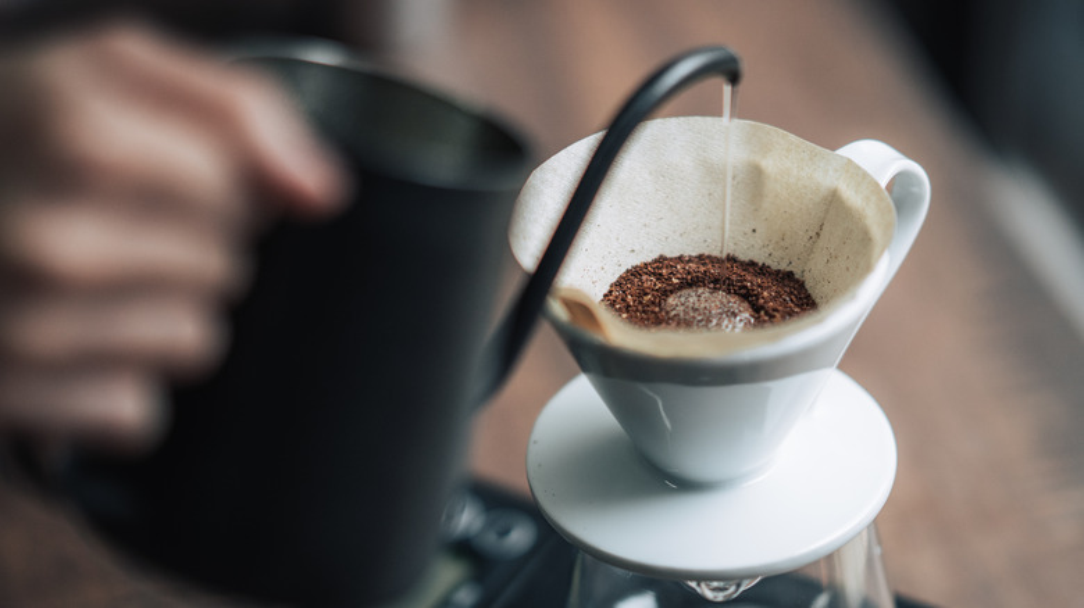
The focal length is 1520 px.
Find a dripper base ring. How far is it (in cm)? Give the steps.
Location: (713, 515)
Opposite edges: (535, 496), (891, 485)
Apparent size = sqrt((891 - 535)^2 + (496 - 485)^2) = 356 px
Actual size: about 11.2 cm
Depth = focal length * actual size / apparent size = 1520 * 11.2 / 356 = 47.8 cm
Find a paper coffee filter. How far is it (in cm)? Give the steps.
Location: (692, 214)
Opposite edges: (512, 222), (892, 214)
Apparent size = sqrt((892 - 512)^2 + (222 - 214)^2) = 380 px
Actual size: about 11.8 cm
Depth = focal length * actual size / apparent size = 1520 * 11.8 / 380 = 47.2 cm
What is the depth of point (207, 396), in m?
0.416
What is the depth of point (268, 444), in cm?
42.2
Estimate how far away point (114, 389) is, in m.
0.416
